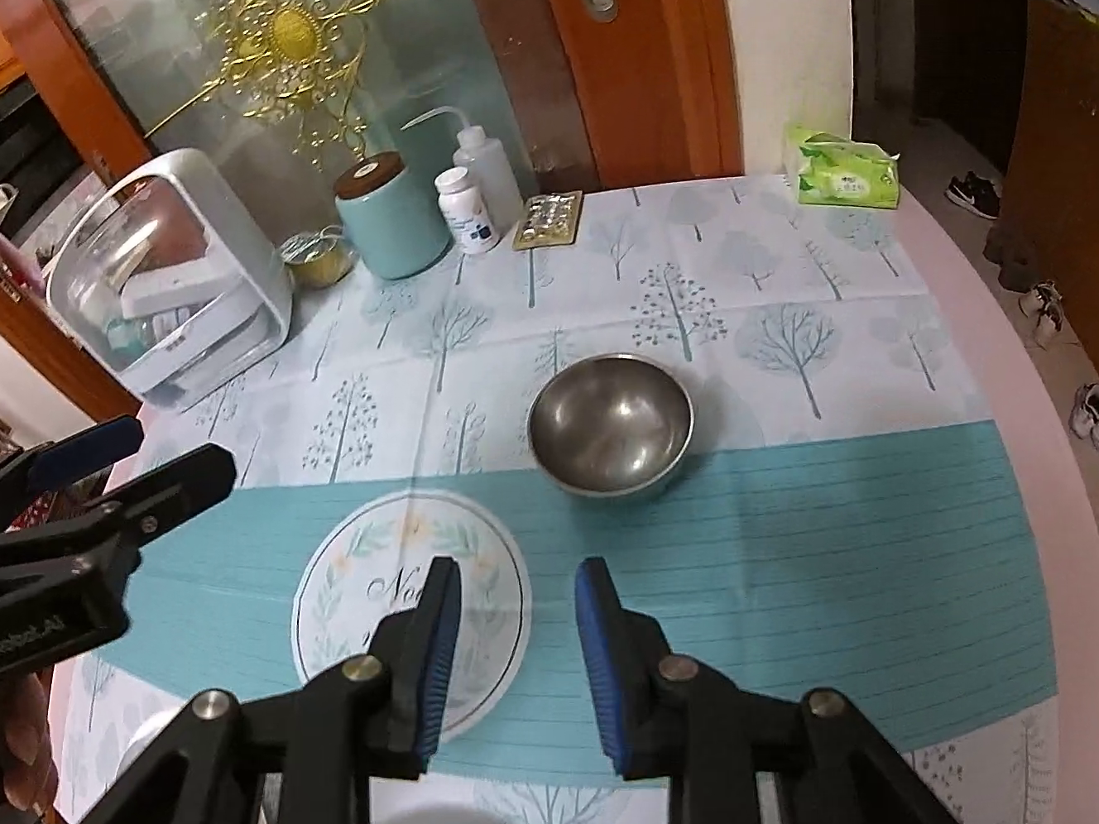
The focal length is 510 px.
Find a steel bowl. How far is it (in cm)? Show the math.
Pixel: (613, 420)
Opposite edges: (528, 434), (693, 417)
Apparent span = sqrt((693 - 528)^2 + (434 - 417)^2) = 166 px
Physical span: about 10.9 cm
Distance = focal length * physical span / apparent span = 510 * 10.9 / 166 = 33.5 cm
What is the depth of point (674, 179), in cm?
55.7
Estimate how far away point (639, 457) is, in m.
0.328
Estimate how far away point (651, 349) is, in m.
0.411
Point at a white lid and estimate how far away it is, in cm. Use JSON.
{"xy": [453, 181], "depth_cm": 49.0}
